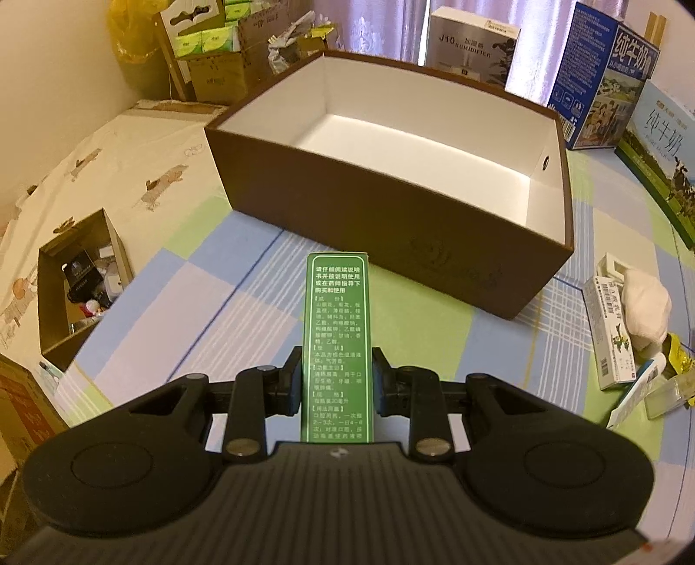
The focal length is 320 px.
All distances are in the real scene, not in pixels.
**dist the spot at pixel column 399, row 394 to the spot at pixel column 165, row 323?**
roughly 27.0 centimetres

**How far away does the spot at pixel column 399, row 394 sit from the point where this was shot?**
roughly 9.7 centimetres

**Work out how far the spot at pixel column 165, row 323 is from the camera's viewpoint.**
roughly 28.7 centimetres

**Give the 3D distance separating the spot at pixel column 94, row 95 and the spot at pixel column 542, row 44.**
roughly 199.5 centimetres

